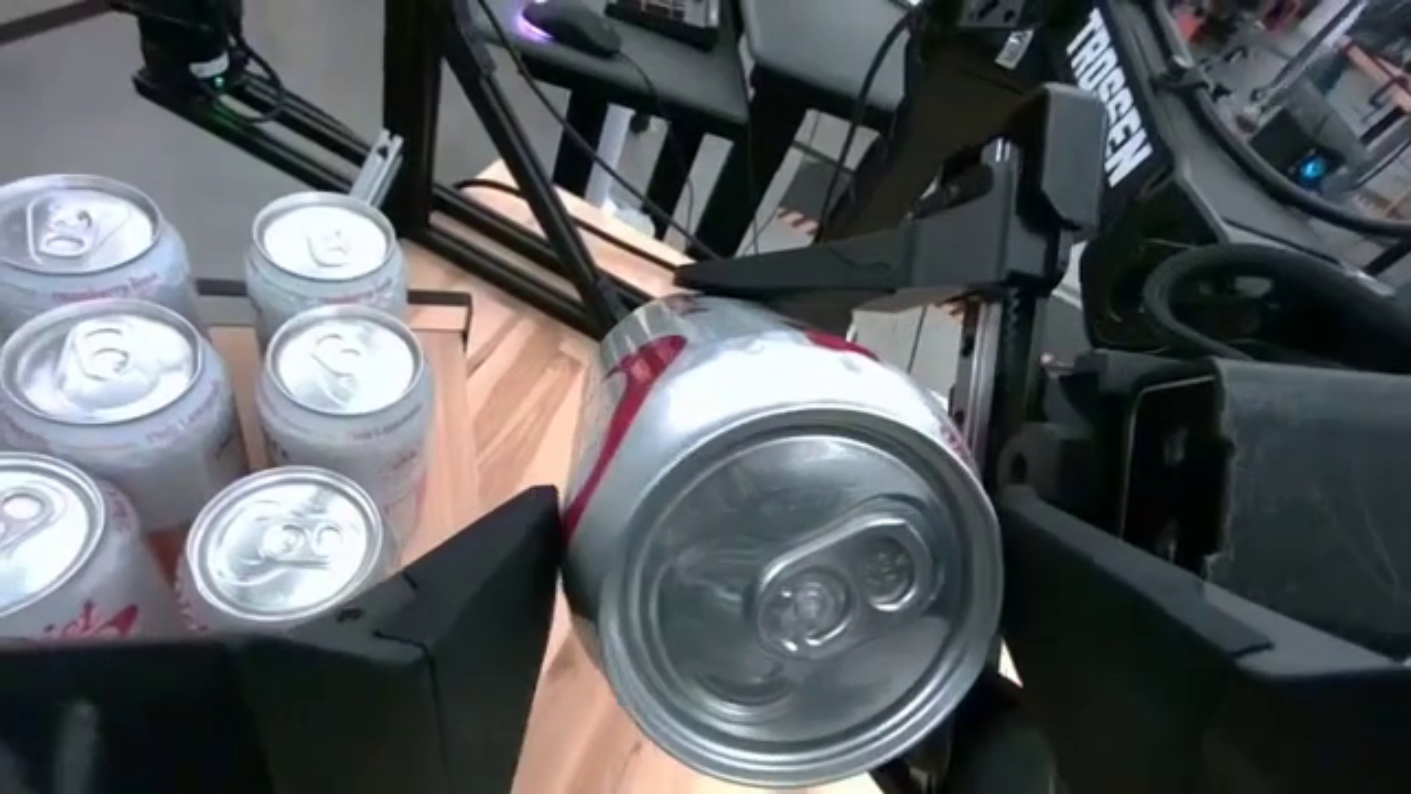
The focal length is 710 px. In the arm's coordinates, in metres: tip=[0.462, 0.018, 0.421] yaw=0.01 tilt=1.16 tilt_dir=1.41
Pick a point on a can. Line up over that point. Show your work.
Can: at (785, 570)
Spot straight below the gripper: (781, 522)
Error right in the picture ~ -0.003 m
Error up in the picture ~ -0.012 m
Picture right, in the arm's axes = (cos(yaw), sin(yaw)) = (cos(0.01), sin(0.01)) = (1.000, 0.010)
Picture up, in the arm's axes = (-sin(yaw), cos(yaw)) = (-0.010, 1.000)
Move = error right * picture right + error up * picture up = -0.003 * (1.000, 0.010) + (-0.012) * (-0.010, 1.000) = (-0.003, -0.012) m
Target = tip + move = (0.462, 0.018) + (-0.003, -0.012) = (0.459, 0.006) m
Distance to move = sqrt((-0.003)**2 + (-0.012)**2) = 0.012 m
Lined up to begin with (within 0.02 m)? 0.012 < 0.02, so yes
